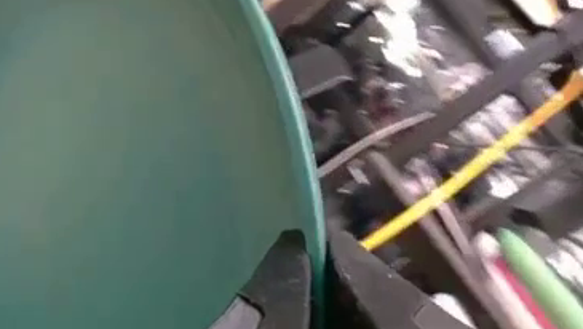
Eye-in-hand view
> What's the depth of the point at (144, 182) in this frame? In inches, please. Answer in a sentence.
The distance from the camera to the point at (144, 182) is 5.7 in.
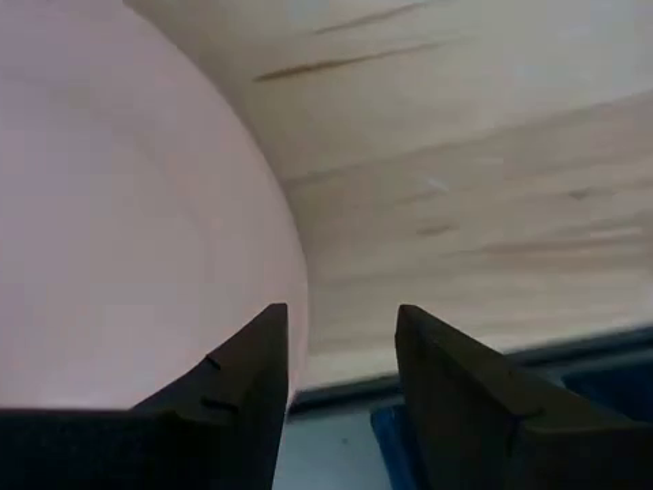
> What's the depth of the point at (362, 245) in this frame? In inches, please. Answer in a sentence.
The distance from the camera to the point at (362, 245) is 6.6 in.
